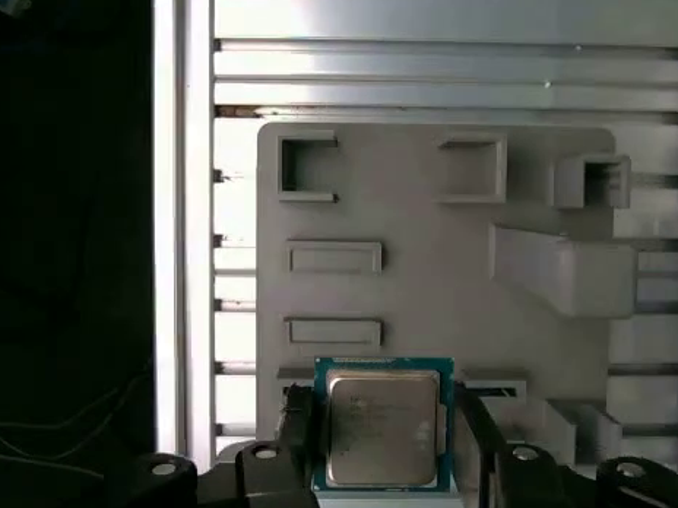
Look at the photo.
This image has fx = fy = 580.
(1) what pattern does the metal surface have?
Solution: long parallel grooves
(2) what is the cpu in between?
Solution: the two black gripper fingers
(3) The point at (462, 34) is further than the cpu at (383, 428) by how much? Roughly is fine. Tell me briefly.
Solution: Roughly 19 centimetres farther from the camera.
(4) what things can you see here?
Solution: a cpu, gripper fingers, a grey plastic fixture, a slotted metal table and some thin wires
